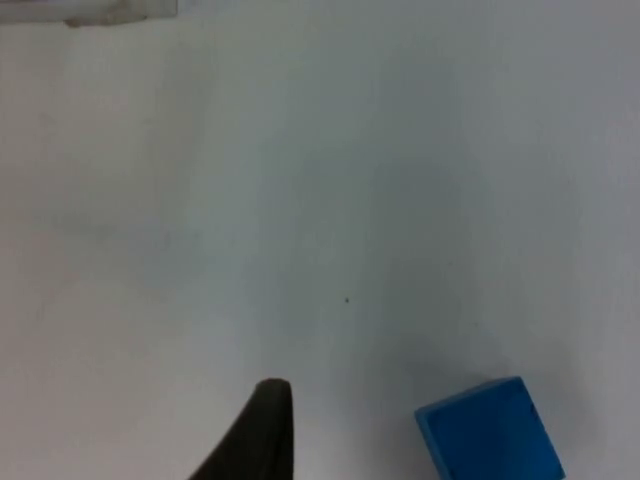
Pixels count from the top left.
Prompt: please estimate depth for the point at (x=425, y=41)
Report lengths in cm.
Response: 38.2 centimetres

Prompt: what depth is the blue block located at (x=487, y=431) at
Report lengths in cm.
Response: 28.0 centimetres

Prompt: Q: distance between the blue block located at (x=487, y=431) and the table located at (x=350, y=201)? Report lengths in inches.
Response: 6.0 inches

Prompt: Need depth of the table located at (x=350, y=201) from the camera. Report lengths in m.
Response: 0.362 metres

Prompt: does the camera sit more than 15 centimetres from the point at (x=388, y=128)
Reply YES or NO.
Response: YES

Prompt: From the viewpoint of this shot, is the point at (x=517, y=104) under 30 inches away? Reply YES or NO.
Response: YES

